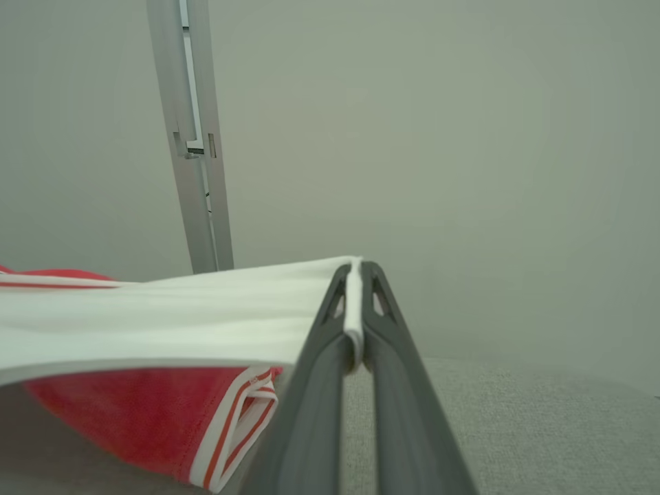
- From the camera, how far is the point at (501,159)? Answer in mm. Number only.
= 476
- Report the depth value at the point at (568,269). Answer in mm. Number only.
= 533
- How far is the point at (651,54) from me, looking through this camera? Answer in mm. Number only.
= 396
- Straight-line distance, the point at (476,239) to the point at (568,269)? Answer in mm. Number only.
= 164
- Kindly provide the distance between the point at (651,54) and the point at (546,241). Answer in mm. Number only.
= 279
